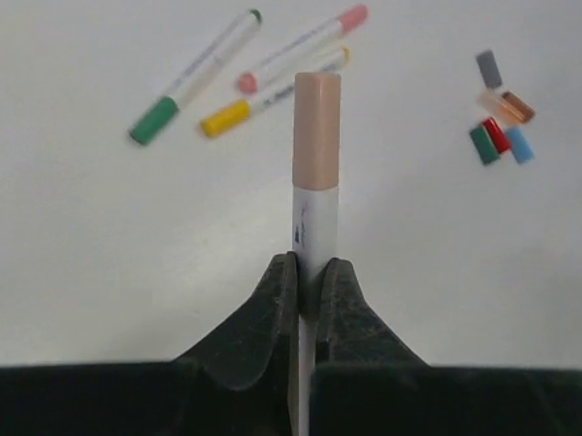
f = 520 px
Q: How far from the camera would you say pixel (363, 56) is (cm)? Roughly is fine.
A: Around 38 centimeters.
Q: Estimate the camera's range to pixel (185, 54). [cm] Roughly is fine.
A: Around 33 centimeters.
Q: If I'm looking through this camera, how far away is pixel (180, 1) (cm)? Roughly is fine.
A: Around 34 centimeters.
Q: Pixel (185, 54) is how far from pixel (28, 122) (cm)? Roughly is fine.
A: Around 10 centimeters.
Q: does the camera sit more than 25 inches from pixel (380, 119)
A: No.
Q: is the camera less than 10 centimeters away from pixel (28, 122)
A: No.
